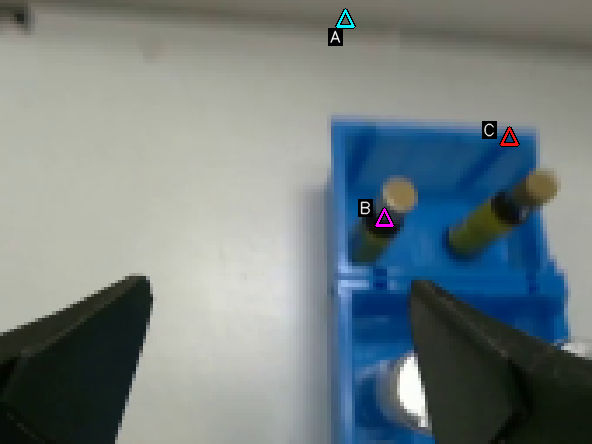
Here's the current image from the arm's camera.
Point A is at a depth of 619 mm.
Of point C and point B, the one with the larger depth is point C.
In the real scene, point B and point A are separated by 358 mm, point to point.
